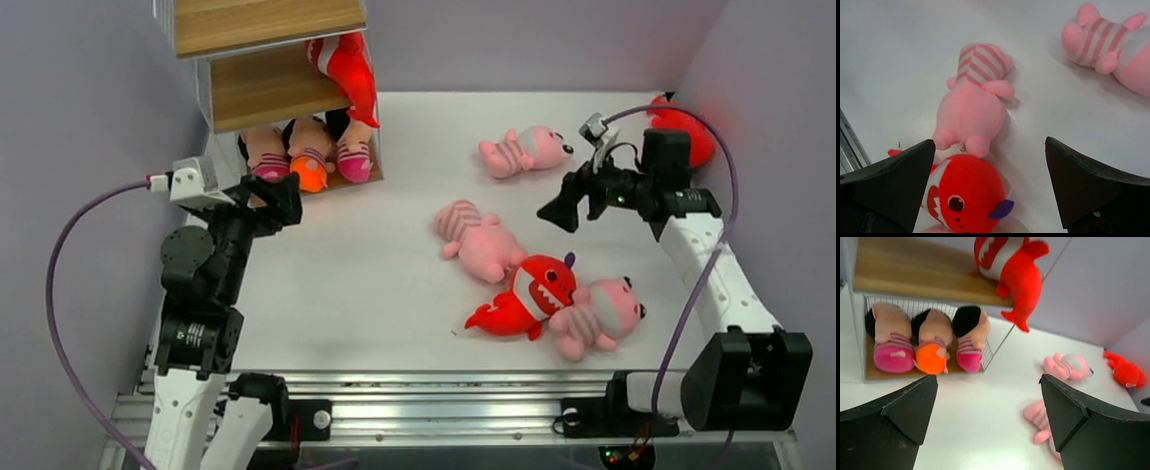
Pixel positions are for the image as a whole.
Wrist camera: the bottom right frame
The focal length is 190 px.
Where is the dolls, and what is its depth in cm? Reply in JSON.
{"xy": [932, 346], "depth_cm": 41.9}
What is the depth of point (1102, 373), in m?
0.83
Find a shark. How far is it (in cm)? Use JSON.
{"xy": [1012, 271], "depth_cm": 32.7}
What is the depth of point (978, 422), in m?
0.46
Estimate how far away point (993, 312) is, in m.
0.74
